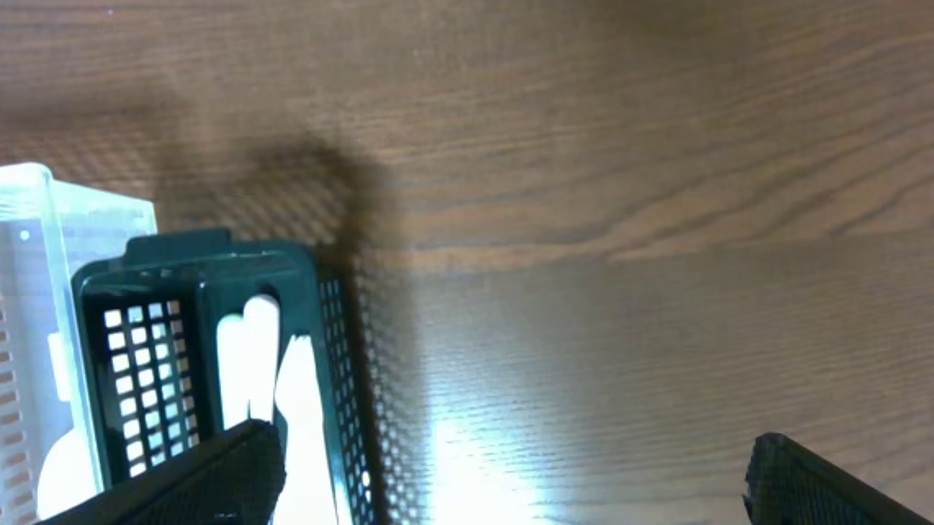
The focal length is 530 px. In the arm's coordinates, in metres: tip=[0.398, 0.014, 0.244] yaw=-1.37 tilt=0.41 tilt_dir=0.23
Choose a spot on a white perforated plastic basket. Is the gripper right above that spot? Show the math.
White perforated plastic basket: pixel (66, 224)
Where the gripper would land: (517, 321)
Gap right in the picture ≈ -0.234 m
Gap up in the picture ≈ 0.056 m
Picture right, in the arm's axes = (cos(yaw), sin(yaw)) = (cos(-1.37), sin(-1.37)) = (0.199, -0.980)
Picture up, in the arm's axes = (-sin(yaw), cos(yaw)) = (0.980, 0.199)
Move = gap right × picture right + gap up × picture up = -0.234 × (0.199, -0.980) + 0.056 × (0.980, 0.199) = (0.008, 0.240) m
Target = tip + move = (0.398, 0.014) + (0.008, 0.240) = (0.406, 0.254) m
Length of the move = √(0.008² + 0.240²) = 0.240 m
Lined up (within 0.02 m)? 0.240 ≥ 0.02, so no
